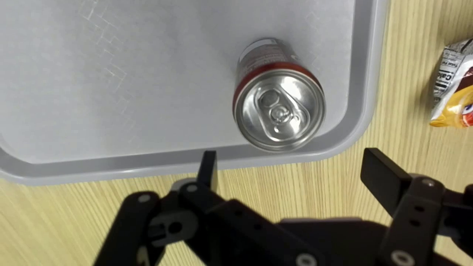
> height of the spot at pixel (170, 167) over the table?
Its height is 1.6 cm.
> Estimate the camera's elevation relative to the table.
It's 25.4 cm up.
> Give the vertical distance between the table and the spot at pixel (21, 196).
Its height is 0.0 cm.
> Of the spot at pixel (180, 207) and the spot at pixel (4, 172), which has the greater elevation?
It's the spot at pixel (180, 207).
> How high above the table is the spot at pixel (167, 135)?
Its height is 0.0 cm.
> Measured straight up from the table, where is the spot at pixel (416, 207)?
It's 18.5 cm up.
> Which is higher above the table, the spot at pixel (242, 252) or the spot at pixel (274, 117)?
The spot at pixel (242, 252) is higher.
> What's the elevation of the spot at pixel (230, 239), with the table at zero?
Its height is 19.3 cm.
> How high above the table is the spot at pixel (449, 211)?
Its height is 17.3 cm.
